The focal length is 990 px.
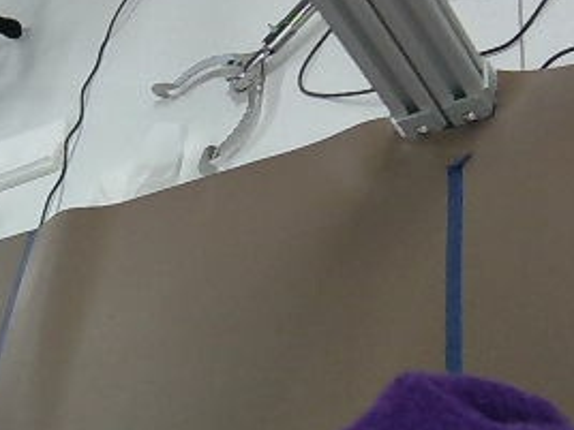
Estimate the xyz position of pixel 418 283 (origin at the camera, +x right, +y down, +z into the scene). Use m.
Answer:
(0.079, 0.042, 0.607)

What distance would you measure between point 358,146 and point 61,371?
27.8cm

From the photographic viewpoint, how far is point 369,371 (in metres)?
0.59

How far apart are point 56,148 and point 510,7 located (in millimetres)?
530

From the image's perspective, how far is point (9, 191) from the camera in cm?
112.7

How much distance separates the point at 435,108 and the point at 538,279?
0.14 metres

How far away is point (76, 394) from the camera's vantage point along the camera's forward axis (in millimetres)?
712

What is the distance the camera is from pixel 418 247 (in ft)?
2.04

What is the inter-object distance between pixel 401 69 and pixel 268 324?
0.18 meters

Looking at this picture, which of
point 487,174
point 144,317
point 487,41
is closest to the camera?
point 487,174

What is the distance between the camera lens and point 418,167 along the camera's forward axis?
660 mm

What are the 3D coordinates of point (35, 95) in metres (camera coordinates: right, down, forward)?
(-0.317, -0.151, 1.228)

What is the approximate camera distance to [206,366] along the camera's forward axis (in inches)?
25.97

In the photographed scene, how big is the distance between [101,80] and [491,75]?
630 mm

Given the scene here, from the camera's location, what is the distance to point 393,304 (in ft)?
1.99

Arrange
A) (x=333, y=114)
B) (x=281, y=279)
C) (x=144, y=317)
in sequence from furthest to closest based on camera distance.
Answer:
(x=333, y=114) → (x=144, y=317) → (x=281, y=279)

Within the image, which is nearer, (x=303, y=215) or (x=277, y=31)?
(x=303, y=215)

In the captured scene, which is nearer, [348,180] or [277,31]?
[348,180]

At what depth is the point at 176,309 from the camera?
0.71 meters

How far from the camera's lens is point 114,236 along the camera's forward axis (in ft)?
2.61

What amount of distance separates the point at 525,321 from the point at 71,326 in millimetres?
363

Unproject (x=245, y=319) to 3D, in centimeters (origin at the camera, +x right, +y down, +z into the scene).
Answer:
(-2.8, 7.1, 66.5)
